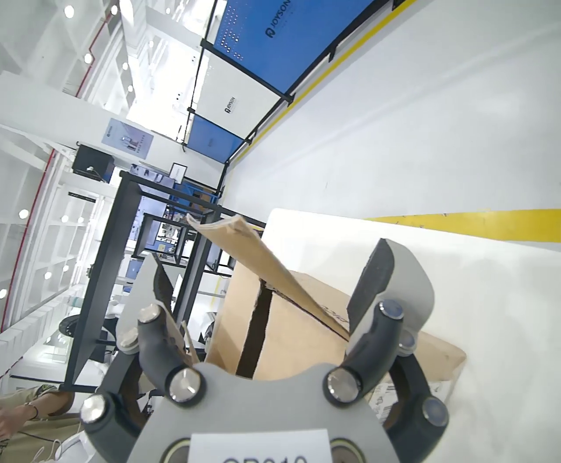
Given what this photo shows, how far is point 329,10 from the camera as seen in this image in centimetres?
161.2

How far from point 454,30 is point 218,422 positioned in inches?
67.25

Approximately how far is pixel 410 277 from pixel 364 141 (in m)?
1.487

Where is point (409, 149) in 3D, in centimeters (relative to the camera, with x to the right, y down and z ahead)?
(69.1, -41.4, 102.9)

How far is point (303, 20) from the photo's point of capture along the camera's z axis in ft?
5.674

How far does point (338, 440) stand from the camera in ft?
0.166

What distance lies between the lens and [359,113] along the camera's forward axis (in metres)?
1.456

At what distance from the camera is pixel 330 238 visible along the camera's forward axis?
435 mm

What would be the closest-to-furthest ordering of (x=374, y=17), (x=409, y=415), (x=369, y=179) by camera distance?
(x=409, y=415) < (x=369, y=179) < (x=374, y=17)

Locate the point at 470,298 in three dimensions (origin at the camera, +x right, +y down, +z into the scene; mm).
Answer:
(206, 68, 207)

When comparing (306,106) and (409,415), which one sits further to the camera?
(306,106)

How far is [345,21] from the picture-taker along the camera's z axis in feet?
5.478

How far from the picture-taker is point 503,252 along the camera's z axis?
0.192m

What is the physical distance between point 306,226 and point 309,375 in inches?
18.64

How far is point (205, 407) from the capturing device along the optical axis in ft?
0.184

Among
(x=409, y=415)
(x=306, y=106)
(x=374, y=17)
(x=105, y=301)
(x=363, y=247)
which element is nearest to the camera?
(x=409, y=415)

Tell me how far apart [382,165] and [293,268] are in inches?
37.79

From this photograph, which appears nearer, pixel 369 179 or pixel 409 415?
pixel 409 415

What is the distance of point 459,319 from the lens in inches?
8.30

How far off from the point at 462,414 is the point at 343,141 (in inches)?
62.98

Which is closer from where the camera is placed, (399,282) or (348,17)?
(399,282)

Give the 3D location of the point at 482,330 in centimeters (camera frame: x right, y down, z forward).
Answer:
(20.5, 9.5, 19.1)

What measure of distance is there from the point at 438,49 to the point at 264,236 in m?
1.391
